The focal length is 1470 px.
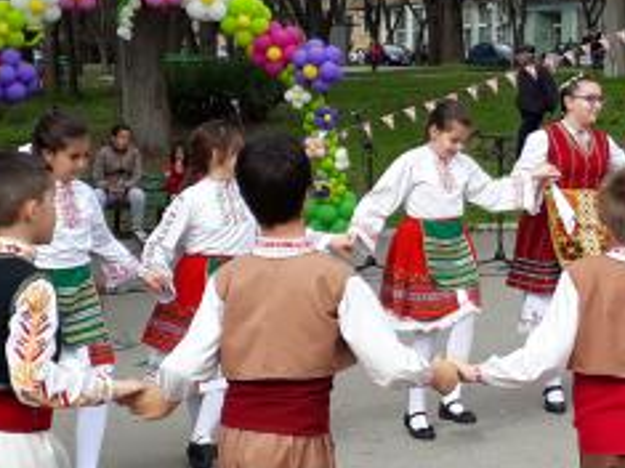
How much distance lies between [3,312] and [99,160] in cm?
1101

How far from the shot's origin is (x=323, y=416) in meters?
4.00

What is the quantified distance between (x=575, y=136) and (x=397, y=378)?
3814 millimetres

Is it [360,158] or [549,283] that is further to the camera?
[360,158]

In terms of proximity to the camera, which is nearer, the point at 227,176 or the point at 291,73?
the point at 227,176

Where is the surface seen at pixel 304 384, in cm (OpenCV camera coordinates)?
(-2, 40, 394)

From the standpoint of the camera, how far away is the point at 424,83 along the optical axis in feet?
90.5

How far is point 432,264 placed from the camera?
7.46 m

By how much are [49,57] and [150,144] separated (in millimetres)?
17583

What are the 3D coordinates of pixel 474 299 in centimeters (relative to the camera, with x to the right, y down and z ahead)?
(84, 34, 761)

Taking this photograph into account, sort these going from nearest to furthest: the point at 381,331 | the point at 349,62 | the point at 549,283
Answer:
the point at 381,331, the point at 549,283, the point at 349,62

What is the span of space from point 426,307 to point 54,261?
1.97 meters

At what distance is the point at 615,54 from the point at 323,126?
1959cm

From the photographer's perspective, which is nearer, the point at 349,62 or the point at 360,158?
the point at 360,158

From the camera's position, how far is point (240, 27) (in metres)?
10.1

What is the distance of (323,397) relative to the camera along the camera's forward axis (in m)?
3.99

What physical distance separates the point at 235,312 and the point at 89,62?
56.5m

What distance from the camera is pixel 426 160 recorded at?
7426 millimetres

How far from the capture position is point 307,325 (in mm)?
3912

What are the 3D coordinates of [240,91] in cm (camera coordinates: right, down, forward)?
(-106, -213, 2213)

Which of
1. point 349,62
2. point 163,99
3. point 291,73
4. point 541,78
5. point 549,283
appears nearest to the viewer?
point 549,283

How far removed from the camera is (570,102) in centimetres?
736

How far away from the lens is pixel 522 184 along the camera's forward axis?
7.36 m
